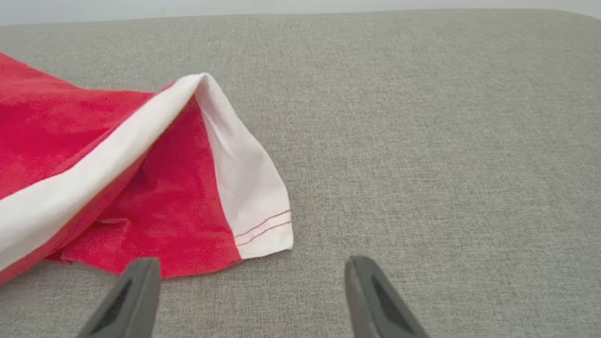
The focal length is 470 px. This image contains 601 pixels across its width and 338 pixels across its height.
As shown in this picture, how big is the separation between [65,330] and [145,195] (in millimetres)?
63

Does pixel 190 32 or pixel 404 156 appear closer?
pixel 404 156

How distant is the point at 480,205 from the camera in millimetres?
230

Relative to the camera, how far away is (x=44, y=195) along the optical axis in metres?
0.159

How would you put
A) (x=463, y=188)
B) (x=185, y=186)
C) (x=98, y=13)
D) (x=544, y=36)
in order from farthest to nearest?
(x=98, y=13) > (x=544, y=36) > (x=463, y=188) > (x=185, y=186)

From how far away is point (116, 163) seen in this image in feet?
0.547

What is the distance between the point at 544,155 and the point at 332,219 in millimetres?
129

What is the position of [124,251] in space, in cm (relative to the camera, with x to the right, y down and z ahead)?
(-7.1, 3.3, 18.1)

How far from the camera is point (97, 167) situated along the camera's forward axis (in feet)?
0.542

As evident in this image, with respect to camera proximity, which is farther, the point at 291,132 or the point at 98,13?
the point at 98,13

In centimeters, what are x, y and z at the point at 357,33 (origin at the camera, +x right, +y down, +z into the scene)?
(4.2, -10.1, 36.6)

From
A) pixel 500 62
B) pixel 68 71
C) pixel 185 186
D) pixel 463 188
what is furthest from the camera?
pixel 500 62

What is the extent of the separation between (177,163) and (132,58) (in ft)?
0.512

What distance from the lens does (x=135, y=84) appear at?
0.288 meters

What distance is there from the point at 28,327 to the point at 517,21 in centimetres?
41.8

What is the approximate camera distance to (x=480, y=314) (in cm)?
18.7

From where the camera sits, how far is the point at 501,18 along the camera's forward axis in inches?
16.34

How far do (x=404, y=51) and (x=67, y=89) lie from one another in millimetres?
228

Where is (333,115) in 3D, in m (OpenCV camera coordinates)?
(0.018, -0.030, 0.275)

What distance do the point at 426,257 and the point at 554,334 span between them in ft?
0.186

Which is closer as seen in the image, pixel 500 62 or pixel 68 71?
pixel 68 71

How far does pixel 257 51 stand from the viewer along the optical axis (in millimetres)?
333

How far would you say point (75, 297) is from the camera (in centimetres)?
17.7
